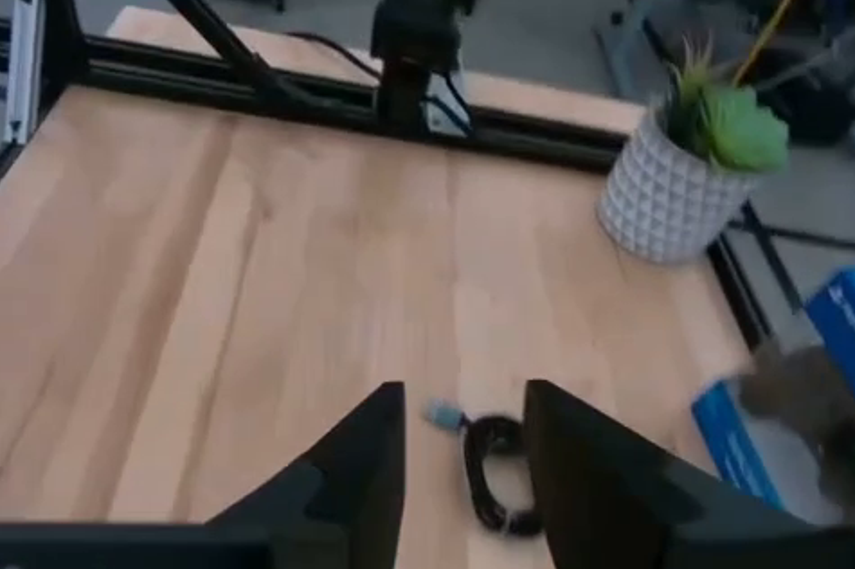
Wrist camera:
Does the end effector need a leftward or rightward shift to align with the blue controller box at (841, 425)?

Right, I think.

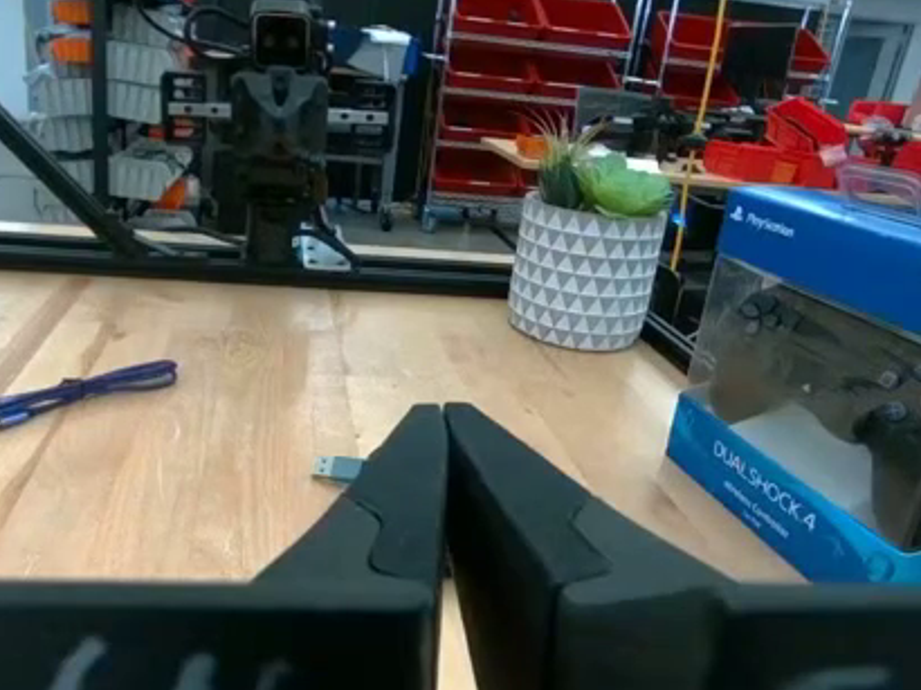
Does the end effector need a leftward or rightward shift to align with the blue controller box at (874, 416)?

Right, I think.

